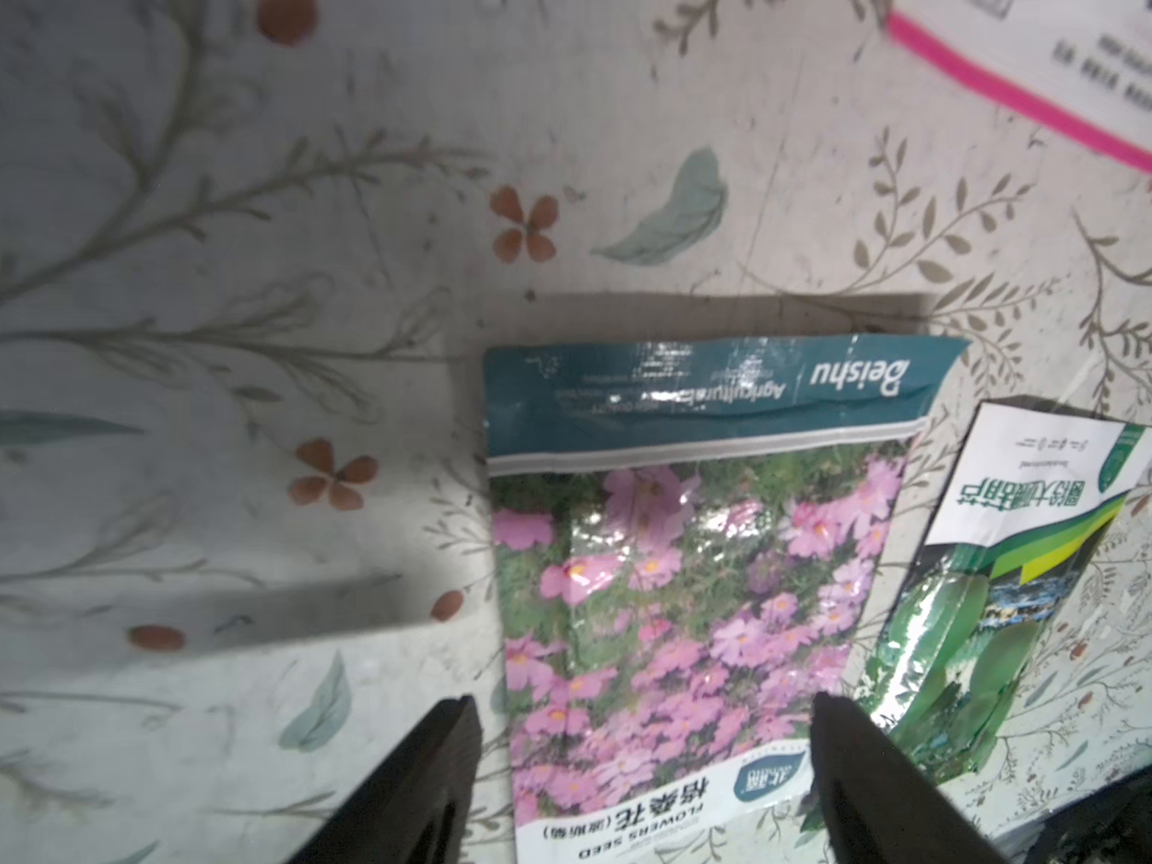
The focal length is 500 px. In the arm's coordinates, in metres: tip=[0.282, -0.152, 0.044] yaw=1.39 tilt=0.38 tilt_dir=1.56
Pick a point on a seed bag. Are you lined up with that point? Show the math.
Seed bag: pixel (695, 471)
Going straight down, the gripper lands at: (596, 622)
Gap right in the image ≈ 0.023 m
Gap up in the image ≈ 0.035 m
Image right, in the arm's axes = (cos(yaw), sin(yaw)) = (cos(1.39), sin(1.39)) = (0.180, 0.984)
Image up, in the arm's axes = (-sin(yaw), cos(yaw)) = (-0.984, 0.180)
Move = gap right × image right + gap up × image up = 0.023 × (0.180, 0.984) + 0.035 × (-0.984, 0.180) = (-0.030, 0.029) m
Target = tip + move = (0.282, -0.152) + (-0.030, 0.029) = (0.252, -0.123) m
Length of the move = √((-0.030)² + 0.029²) = 0.042 m
Lined up (within 0.02 m)? 0.042 ≥ 0.02, so no
